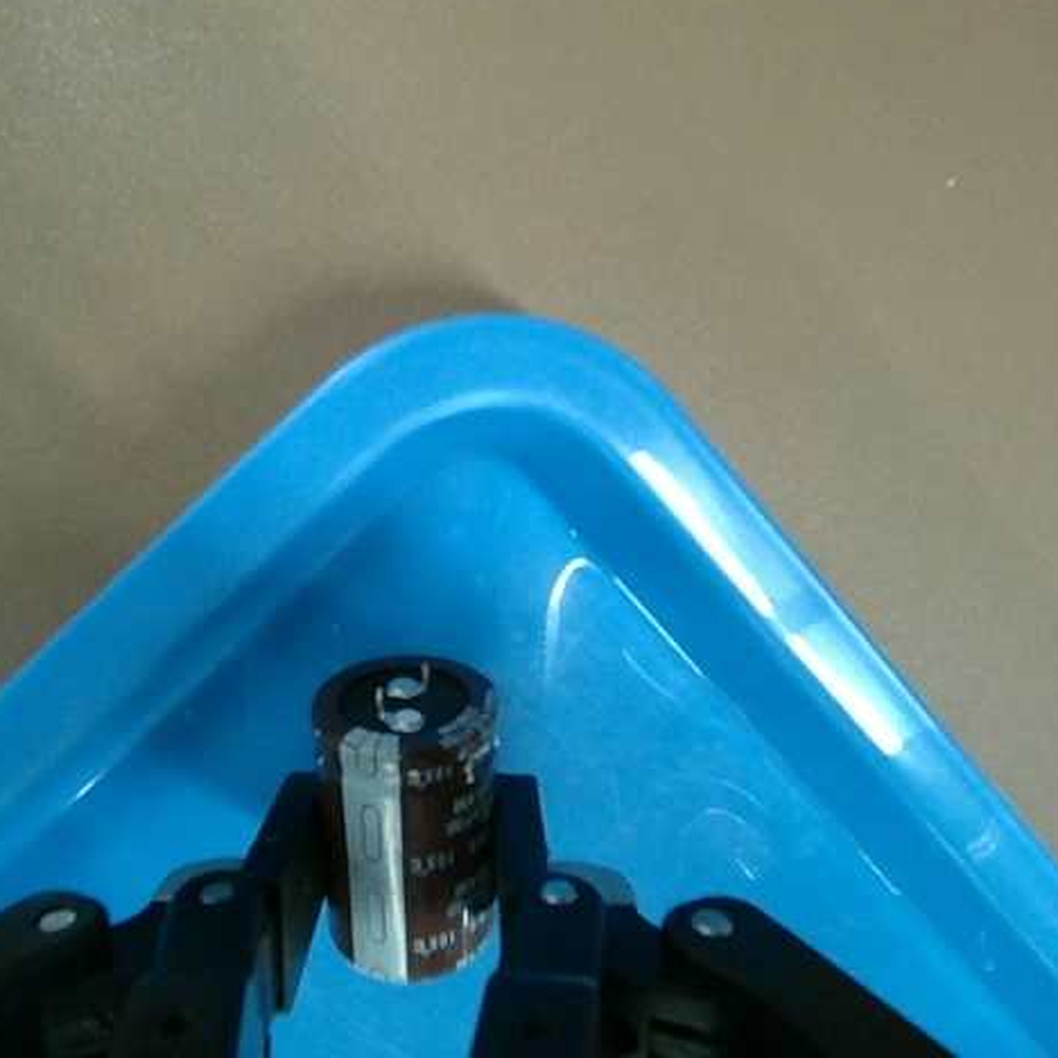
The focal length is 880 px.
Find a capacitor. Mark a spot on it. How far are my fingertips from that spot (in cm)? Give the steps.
Where the fingertips would meet: at (408, 856), depth ≈ 16.4 cm
Capacitor: at (403, 724), depth ≈ 13.2 cm
Ahead = object depth - fingertip depth = 13.2 - 16.4 = -3.2 cm
Right of the fingertips ≈ 0.1 cm
Down from the fingertips ≈ -3.2 cm
Total distance = √(ahead² + right² + down²) = √((-3.2)² + 0.1² + (-3.2)²) = 4.5 cm
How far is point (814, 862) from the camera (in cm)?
18.1
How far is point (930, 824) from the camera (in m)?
0.152
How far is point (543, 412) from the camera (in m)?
0.130
